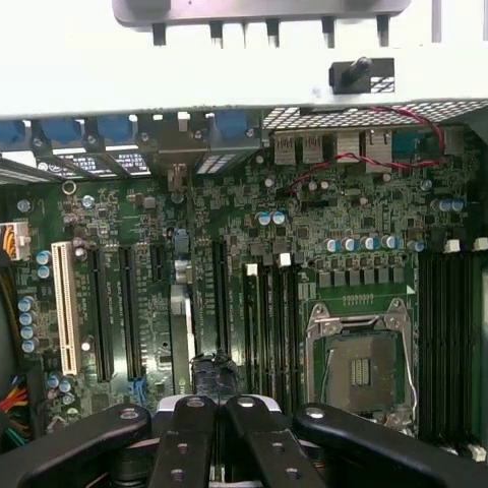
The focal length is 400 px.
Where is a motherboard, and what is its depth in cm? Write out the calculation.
Pixel: (226, 287)
Endpoints: (16, 280), (426, 281)
Span in the image = sqrt((426 - 16)**2 + (281 - 280)**2) = 410 px
True span ~ 27.9 cm
Distance from the camera = focal length * true span / span in the image = 400 * 27.9 / 410 = 27.2 cm
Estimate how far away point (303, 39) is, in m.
0.281
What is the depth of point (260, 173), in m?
0.266
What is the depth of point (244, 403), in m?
0.112
